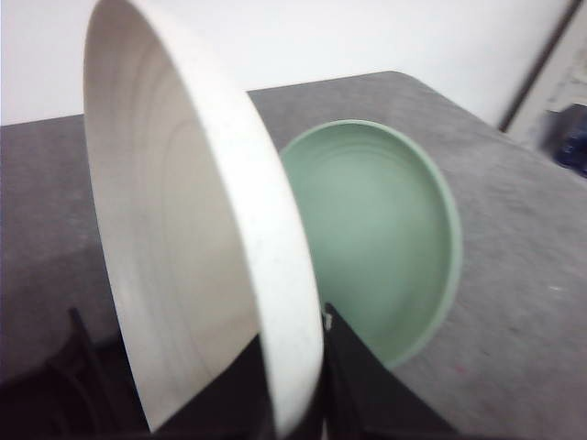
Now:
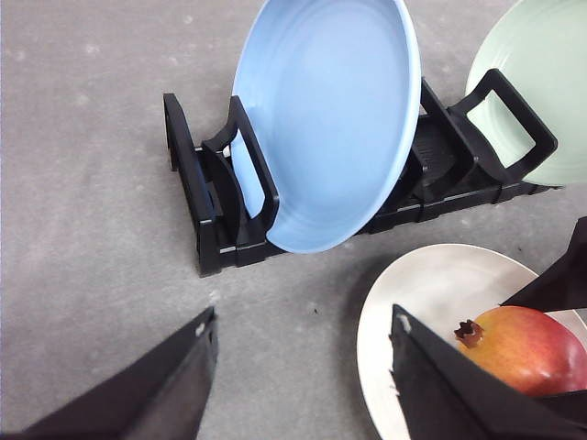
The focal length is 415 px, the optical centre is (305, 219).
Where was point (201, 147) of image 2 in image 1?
out of view
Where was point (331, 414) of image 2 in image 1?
out of view
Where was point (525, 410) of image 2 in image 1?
on the gripper
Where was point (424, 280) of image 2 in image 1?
out of view
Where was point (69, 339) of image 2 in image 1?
out of view
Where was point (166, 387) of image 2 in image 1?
on the gripper
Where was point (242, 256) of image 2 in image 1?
out of view
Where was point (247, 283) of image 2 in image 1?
out of view
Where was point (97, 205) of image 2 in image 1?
out of view
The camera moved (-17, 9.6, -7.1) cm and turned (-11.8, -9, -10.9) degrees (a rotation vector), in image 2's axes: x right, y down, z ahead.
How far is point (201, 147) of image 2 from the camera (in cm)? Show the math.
Match in image 1: out of view, so can't triangulate
Estimated depth ~ 36.6 cm
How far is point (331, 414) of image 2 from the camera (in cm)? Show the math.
Match in image 1: out of view, so can't triangulate
Estimated depth ~ 29.7 cm
